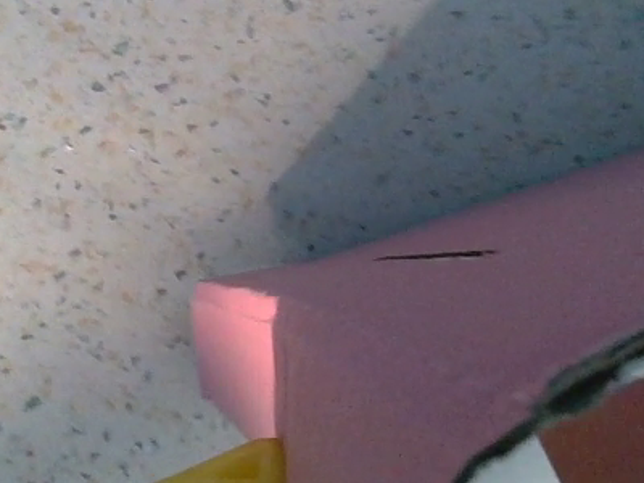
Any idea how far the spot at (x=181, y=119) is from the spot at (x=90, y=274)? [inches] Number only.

1.8

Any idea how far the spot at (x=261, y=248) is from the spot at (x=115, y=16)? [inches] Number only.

2.8

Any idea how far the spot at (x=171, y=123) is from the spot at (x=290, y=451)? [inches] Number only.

4.1

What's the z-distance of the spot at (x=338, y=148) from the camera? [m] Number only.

0.177

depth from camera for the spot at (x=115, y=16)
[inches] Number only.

6.2

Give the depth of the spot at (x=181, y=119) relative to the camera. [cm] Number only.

16.3

